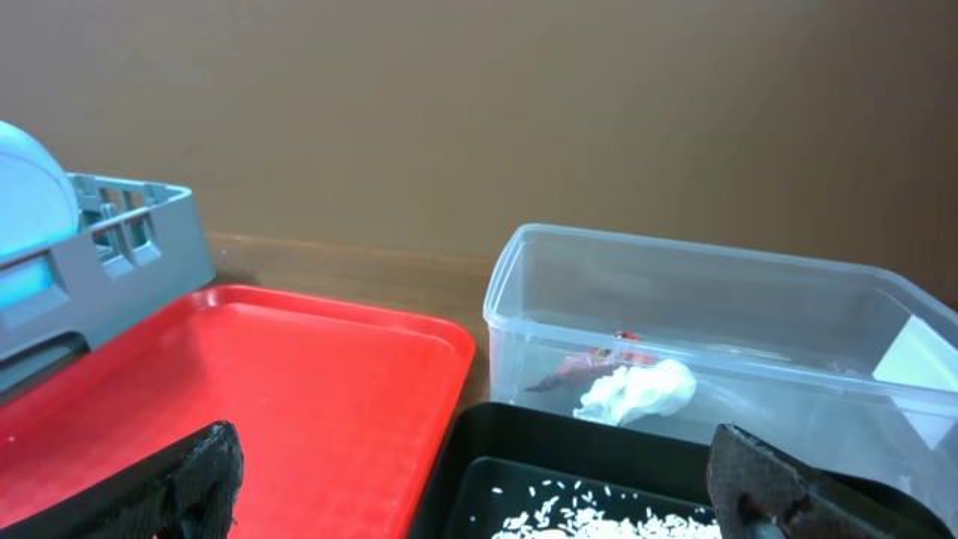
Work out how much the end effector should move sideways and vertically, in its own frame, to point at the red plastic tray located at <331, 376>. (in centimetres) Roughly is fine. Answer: 12 centimetres to the left; 18 centimetres down
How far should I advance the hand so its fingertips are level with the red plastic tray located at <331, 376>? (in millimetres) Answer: 253 millimetres
